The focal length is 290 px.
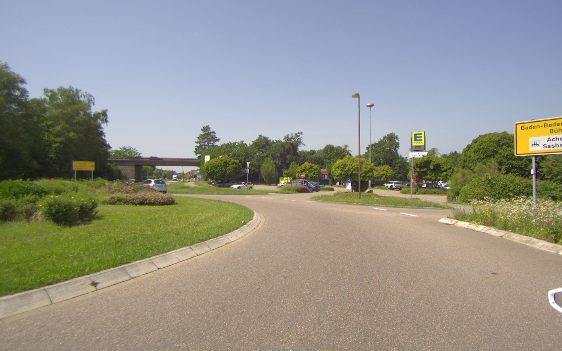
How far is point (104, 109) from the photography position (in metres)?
72.5

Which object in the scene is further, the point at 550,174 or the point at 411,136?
the point at 411,136

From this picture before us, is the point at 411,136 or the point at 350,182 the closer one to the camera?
the point at 350,182

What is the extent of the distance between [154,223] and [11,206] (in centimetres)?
345

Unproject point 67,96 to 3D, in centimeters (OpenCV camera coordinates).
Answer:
(-4775, -1725, 6379)

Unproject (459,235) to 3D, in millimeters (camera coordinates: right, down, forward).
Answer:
(4759, 1497, 7785)

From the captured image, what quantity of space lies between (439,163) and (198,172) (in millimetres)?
59878

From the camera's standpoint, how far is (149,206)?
38.8 ft

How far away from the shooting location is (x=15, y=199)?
24.3 feet

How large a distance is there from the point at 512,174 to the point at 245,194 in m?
21.3

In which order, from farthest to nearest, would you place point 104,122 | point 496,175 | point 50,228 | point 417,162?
point 104,122 → point 417,162 → point 496,175 → point 50,228

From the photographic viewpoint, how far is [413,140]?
41.0 meters

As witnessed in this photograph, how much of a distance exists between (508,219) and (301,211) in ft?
24.6

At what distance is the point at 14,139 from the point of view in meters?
41.7

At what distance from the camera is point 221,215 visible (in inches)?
406

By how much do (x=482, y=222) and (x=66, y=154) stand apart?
6629 cm

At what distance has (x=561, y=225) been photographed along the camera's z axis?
700cm

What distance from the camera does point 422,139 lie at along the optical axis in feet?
133

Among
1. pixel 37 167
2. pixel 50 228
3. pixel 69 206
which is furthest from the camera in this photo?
pixel 37 167

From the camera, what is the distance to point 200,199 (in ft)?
60.7

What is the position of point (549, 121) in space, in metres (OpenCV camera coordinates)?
(8.55, -1.74, 9.24)

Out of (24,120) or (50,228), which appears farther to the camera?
(24,120)

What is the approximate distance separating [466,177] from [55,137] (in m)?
64.9
